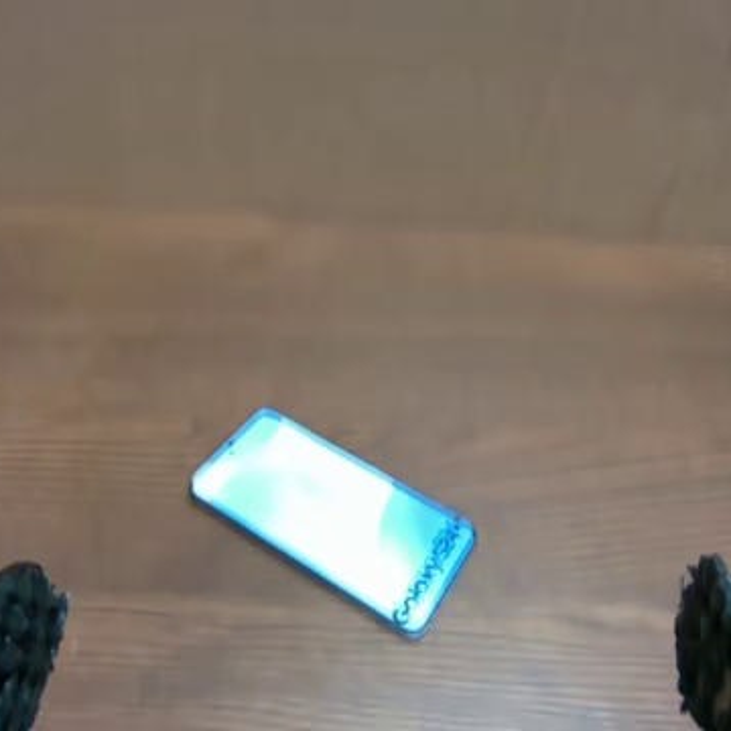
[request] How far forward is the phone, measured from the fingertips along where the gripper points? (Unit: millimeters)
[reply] 222 mm.
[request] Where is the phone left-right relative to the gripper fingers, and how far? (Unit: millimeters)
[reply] Left by 9 mm.
